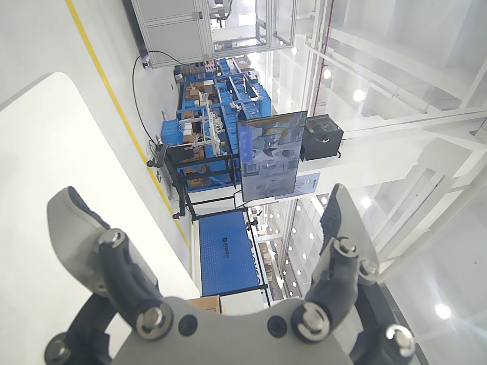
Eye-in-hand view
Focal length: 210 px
**Question:** Am I right that the blue board at (225, 254) is wider than 0.62 metres?
Options: Yes | No
**Answer:** Yes

**Question:** Which of the two, the cardboard box at (208, 303) or the blue board at (225, 254), is further from the camera?
Options: the cardboard box | the blue board
**Answer:** the blue board

**Question:** In the real world, how long is the blue board at (225, 254)?
Options: 2.9 metres | 1.0 metres | 2.0 metres | 1.4 metres
**Answer:** 1.4 metres

